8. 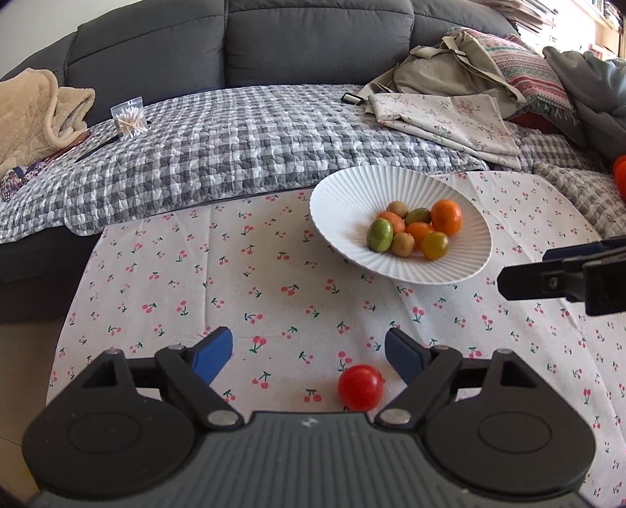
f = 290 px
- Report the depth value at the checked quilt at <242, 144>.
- 422 mm
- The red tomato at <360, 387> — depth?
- 195 mm
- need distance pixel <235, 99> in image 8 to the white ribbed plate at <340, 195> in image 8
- 497 mm
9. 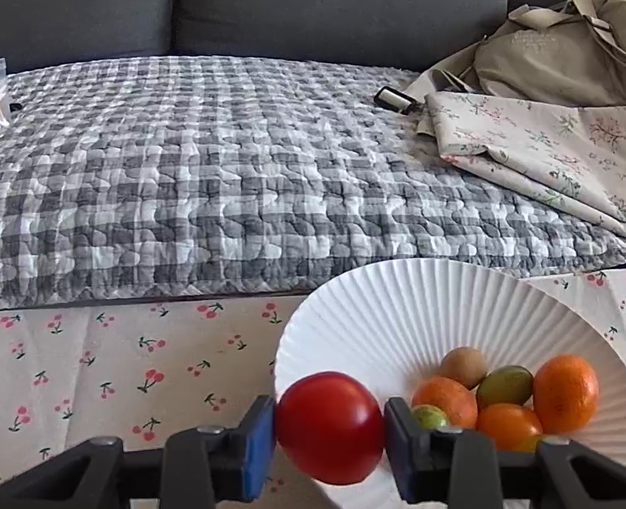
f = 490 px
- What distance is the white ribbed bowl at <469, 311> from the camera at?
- 312 mm
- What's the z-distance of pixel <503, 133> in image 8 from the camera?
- 486 mm
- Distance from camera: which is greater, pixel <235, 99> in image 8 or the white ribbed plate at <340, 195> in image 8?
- pixel <235, 99> in image 8
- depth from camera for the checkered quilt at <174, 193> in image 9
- 359 mm
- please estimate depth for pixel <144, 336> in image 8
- 252 mm
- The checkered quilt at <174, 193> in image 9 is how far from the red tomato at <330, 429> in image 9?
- 266 mm
